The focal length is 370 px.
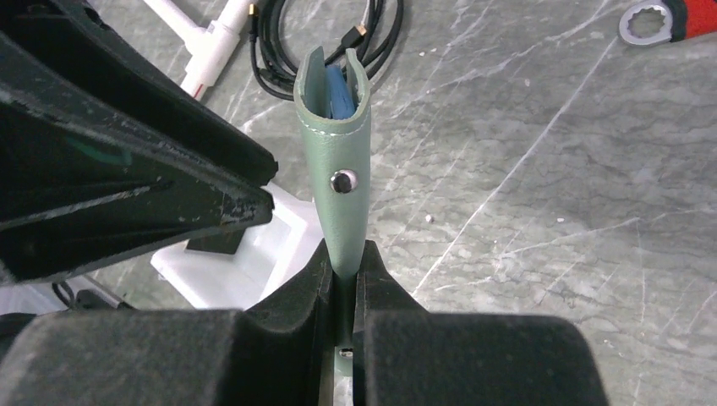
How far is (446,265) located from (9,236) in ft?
0.856

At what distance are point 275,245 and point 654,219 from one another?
0.318 metres

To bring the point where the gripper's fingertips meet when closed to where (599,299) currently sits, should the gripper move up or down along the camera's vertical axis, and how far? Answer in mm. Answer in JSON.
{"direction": "down", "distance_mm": 49}

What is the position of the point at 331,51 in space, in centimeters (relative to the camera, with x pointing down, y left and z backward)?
(-15.0, 3.4, -36.7)

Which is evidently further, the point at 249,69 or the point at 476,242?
the point at 249,69

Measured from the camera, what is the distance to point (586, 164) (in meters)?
0.261

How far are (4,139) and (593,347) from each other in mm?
319

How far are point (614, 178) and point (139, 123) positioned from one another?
0.281m

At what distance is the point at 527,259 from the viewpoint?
273 mm

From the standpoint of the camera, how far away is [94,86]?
12.5cm

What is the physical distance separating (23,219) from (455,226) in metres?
0.260

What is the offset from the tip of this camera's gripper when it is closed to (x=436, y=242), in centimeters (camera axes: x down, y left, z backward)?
(1.5, -6.5, -15.5)

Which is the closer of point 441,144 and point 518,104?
point 518,104

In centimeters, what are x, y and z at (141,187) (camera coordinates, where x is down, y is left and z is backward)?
(-0.4, 7.1, -11.5)

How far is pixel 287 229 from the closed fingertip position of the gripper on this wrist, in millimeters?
235

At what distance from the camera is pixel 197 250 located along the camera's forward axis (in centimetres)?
36.7

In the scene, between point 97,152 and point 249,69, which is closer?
point 97,152

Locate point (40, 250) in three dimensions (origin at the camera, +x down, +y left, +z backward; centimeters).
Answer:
(1.6, 10.4, -11.6)

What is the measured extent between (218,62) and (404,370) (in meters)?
0.451

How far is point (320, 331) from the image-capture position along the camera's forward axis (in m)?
0.058

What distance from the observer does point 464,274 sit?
0.293m

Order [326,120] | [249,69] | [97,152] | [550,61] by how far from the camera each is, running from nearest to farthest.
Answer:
[326,120] → [97,152] → [550,61] → [249,69]

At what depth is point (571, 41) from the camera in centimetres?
27.1

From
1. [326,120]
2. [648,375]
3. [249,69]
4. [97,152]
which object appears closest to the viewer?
[326,120]

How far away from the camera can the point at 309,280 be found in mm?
97

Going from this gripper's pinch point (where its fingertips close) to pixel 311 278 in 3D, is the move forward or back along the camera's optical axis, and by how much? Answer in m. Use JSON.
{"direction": "back", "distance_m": 0.050}

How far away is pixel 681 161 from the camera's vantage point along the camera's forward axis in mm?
237
